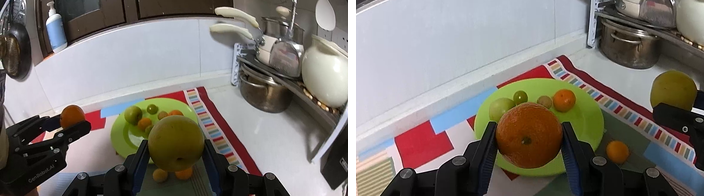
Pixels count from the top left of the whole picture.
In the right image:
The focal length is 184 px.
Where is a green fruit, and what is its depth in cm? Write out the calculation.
Pixel: (499, 108)
Opposite edges: (489, 117), (508, 98)
Apparent size = √((508 - 489)² + (117 - 98)²) = 27 px
Actual size ≈ 4.6 cm
Distance from the camera = focal length · actual size / apparent size = 184 · 4.6 / 27 = 31.3 cm
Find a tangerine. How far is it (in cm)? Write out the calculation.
Pixel: (564, 99)
Opposite edges: (555, 92), (572, 108)
Apparent size = √((572 - 555)² + (108 - 92)²) = 23 px
Actual size ≈ 4.1 cm
Distance from the camera = focal length · actual size / apparent size = 184 · 4.1 / 23 = 32.8 cm
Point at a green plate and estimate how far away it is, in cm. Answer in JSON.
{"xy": [588, 115], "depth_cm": 30.7}
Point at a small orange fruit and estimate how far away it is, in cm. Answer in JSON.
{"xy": [617, 151], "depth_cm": 22.9}
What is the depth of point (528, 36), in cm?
41.8
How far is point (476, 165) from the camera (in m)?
0.070
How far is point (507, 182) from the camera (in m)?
0.230
